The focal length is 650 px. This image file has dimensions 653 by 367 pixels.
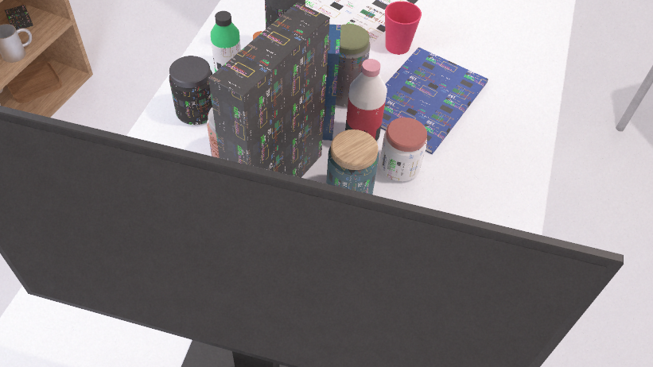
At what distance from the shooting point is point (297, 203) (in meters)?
0.510

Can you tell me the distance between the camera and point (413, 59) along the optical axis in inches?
52.02

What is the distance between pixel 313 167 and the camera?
1152 mm

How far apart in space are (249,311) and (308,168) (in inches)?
19.01

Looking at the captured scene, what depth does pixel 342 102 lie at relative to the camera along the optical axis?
122.9 centimetres

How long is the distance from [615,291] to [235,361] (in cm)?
140.6

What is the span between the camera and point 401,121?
109.7 cm

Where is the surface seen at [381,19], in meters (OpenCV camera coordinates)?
(0.120, -0.358, 1.410)

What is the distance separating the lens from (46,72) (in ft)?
7.503

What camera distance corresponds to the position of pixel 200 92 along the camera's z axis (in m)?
1.134

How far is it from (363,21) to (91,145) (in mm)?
977

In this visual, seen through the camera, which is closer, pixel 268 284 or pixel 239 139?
pixel 268 284

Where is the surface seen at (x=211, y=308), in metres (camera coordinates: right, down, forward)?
(-0.127, 0.138, 0.711)

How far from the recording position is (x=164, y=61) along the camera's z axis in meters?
2.377

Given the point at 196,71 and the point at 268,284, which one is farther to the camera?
the point at 196,71

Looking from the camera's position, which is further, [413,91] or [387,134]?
[413,91]
